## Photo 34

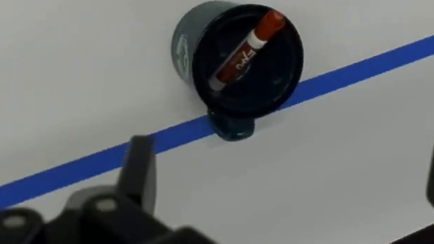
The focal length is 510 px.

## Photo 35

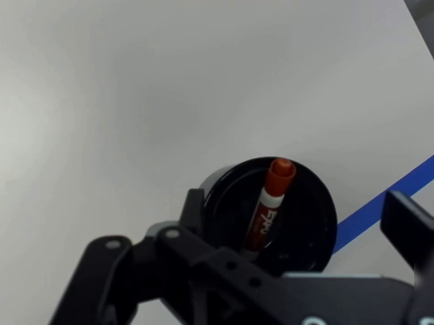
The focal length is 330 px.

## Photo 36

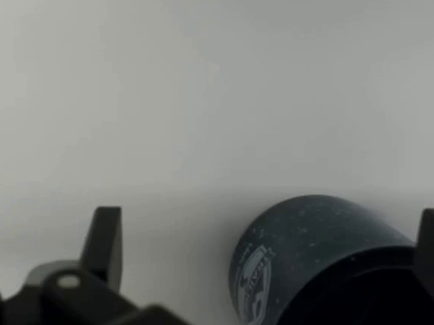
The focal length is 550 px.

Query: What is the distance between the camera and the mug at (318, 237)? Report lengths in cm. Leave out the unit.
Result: 24.3
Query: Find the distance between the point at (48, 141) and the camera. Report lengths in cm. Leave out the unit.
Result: 27.8
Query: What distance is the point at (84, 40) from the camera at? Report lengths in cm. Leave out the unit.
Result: 27.0
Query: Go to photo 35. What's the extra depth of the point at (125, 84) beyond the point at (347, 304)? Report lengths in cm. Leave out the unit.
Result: 21.9
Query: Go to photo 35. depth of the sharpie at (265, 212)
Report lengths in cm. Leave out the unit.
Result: 24.3
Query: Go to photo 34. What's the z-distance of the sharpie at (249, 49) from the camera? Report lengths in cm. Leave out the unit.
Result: 44.8
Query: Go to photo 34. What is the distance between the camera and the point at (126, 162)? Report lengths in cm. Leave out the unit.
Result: 13.9
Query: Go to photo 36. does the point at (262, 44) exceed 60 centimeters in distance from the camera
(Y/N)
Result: N
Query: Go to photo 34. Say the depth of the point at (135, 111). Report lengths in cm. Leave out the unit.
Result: 51.7
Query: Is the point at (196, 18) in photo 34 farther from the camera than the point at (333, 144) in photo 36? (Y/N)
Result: Y
